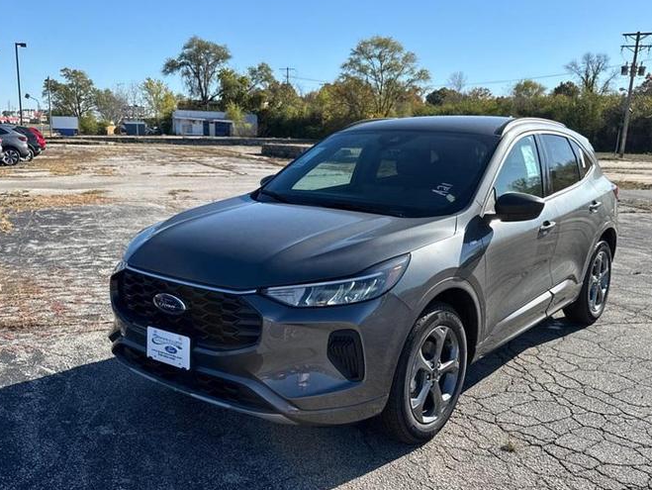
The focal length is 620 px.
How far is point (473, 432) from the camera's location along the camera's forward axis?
11.8 feet

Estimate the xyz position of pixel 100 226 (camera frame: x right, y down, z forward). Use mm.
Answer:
(-3729, -306, 10379)

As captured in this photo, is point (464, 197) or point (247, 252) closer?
point (247, 252)

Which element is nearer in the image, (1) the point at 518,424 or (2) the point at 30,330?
(1) the point at 518,424

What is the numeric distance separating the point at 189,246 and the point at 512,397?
2326 mm

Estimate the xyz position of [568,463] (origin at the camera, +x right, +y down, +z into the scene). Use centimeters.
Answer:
(131, 118, 325)

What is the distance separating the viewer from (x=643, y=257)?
28.0 ft

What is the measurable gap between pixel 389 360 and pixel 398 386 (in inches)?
7.4

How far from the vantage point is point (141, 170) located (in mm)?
23766

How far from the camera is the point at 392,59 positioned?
66248mm

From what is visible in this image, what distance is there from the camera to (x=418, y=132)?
4.49 metres

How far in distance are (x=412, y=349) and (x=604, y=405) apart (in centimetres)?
165

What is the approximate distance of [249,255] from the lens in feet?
10.2

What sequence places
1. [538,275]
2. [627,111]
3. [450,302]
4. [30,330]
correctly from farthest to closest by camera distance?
[627,111] > [30,330] > [538,275] > [450,302]

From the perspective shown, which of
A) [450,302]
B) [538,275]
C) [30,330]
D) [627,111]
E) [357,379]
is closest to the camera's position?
[357,379]

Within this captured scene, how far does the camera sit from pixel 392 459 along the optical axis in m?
3.29

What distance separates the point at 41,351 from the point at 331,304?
2879mm

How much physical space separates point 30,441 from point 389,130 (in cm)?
310

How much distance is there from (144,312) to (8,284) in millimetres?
4007

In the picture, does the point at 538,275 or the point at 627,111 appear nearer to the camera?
the point at 538,275

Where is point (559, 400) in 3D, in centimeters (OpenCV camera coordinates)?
(155, 103, 401)

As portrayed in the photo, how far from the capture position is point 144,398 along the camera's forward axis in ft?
12.9

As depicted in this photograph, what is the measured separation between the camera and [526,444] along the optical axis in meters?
3.44
